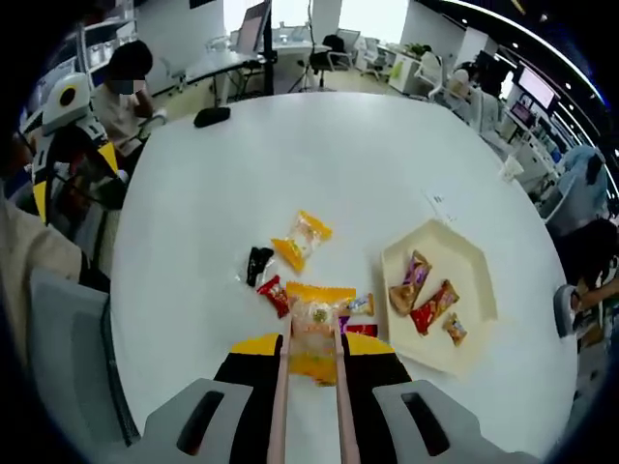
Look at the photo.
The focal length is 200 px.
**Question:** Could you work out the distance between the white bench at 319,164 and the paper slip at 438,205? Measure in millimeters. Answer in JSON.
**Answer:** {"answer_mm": 232}

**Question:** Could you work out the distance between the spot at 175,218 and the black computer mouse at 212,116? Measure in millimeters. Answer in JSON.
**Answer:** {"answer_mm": 300}

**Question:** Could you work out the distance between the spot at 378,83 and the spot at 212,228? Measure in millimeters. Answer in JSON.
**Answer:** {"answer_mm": 4023}

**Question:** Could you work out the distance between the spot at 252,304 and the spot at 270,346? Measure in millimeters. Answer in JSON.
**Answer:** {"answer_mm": 143}

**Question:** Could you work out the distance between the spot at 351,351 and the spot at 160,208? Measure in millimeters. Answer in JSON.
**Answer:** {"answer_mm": 355}

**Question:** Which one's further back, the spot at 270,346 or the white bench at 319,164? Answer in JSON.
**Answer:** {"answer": "white bench at 319,164"}

